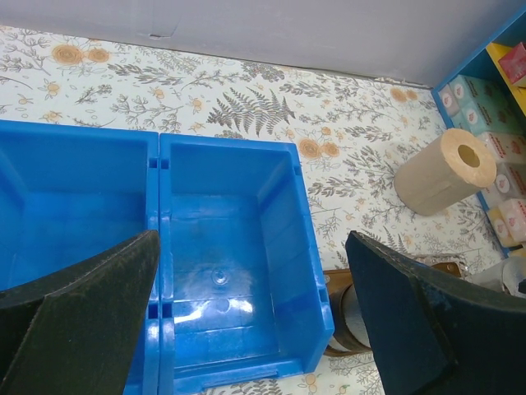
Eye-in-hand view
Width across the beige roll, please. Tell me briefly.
About 9.3 centimetres.
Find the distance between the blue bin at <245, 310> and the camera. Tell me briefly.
38.3 centimetres.
